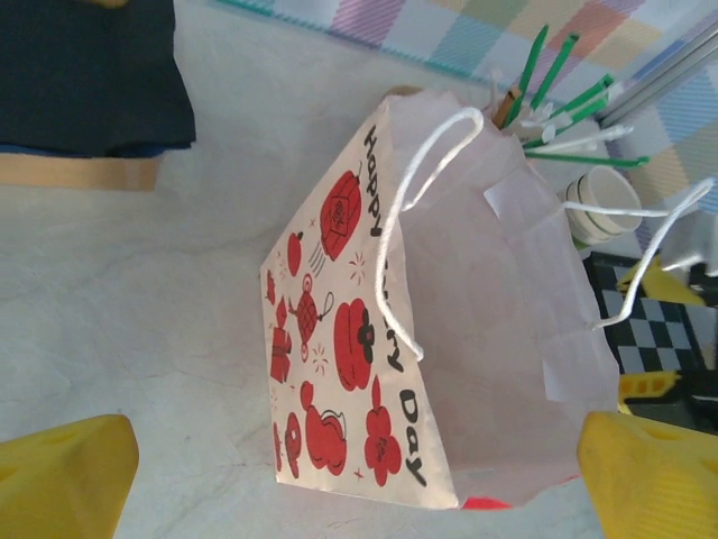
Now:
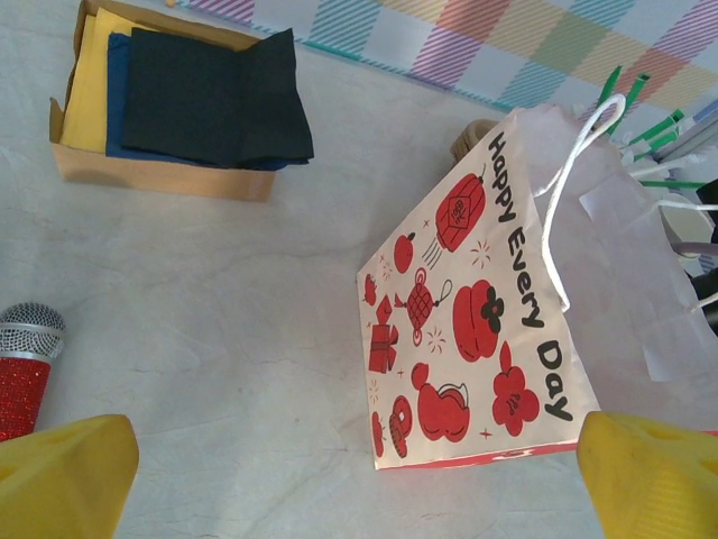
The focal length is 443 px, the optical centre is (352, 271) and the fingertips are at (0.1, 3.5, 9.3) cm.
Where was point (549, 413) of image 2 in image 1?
[408, 471]
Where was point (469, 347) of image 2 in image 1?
[347, 373]
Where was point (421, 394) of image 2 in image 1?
[307, 416]
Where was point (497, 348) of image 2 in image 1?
[370, 381]
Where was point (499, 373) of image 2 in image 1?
[371, 410]
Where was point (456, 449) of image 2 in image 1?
[336, 483]
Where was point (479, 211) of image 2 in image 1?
[356, 218]
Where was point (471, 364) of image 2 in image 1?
[348, 393]
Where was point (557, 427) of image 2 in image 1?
[415, 488]
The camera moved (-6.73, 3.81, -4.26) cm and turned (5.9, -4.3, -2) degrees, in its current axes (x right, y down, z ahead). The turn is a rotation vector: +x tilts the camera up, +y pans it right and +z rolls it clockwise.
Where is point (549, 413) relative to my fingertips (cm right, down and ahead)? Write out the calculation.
In image 1: (408, 471)
Lens distortion: small
With the camera's turn undone = (408, 471) rotated by (-5.9, 4.3, 2) degrees = (438, 534)
Disparity in y = 534 - 413 = 121 px
Pixels from centre = 534 - 271 = 263 px
Depth = (focal length × move down - pixels from centre × move ahead) / disparity = (443 × 3.81 - 263 × (-4.26)) / 121 = (1687.83 - (-1120.38)) / 121 = 2808.21 / 121 = 23.2 cm
Right of the camera ≈ 10.4 cm
Down from the camera ≈ 7.6 cm
Offset = (right, down, depth) - fingertips = (10.4, 7.6, 23.2) - (0.1, 3.5, 9.3) = (10.3, 4.1, 13.9) cm
If I closed now, would that point be between the fingertips? no
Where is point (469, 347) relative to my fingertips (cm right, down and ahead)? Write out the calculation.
In image 1: (347, 373)
Lens distortion: small
With the camera's turn undone = (347, 373) rotated by (-5.9, 4.3, 2) degrees = (376, 423)
Disparity in x = 376 - 469 = -93 px
Pixels from centre = 376 - 352 = 24 px
Depth = (focal length × move right - pixels from centre × move ahead) / disparity = (443 × (-6.73) - 24 × (-4.26)) / (-93) = (-2981.39 - (-102.24)) / (-93) = -2879.15 / (-93) = 31.0 cm
Right of the camera = (x - centre x) × depth / focal length = (469 - 352) × 31.0 / 443 = 8.2 cm
Down from the camera = (y - centre y) × depth / focal length = (347 - 271) × 31.0 / 443 = 5.3 cm
Offset = (right, down, depth) - fingertips = (8.2, 5.3, 31.0) - (0.1, 3.5, 9.3) = (8.1, 1.8, 21.7) cm
If I closed now, would that point be between the fingertips? no
